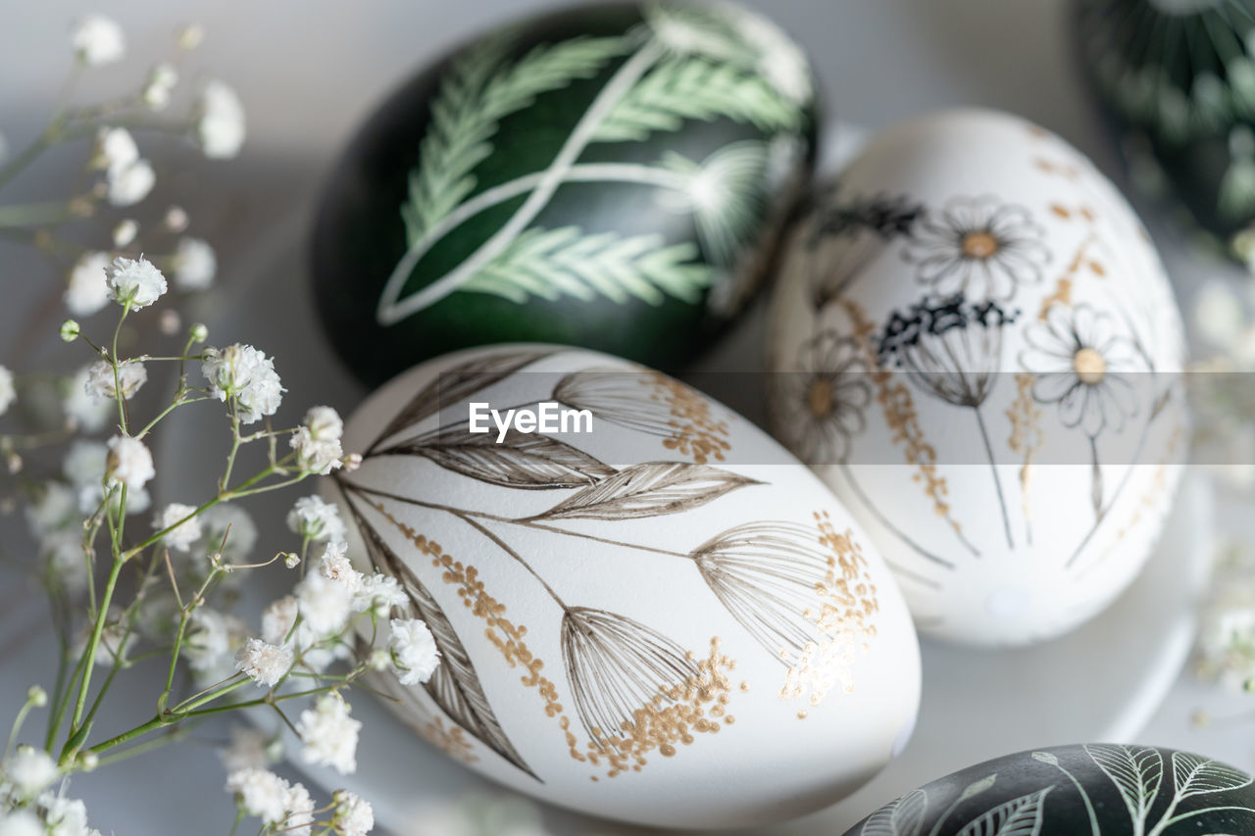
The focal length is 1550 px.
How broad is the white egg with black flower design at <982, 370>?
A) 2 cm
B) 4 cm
B

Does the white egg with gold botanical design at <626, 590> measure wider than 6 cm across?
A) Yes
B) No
B

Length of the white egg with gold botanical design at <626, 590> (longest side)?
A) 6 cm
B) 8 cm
A

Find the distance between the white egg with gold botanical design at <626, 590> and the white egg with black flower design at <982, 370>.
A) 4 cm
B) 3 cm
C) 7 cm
A

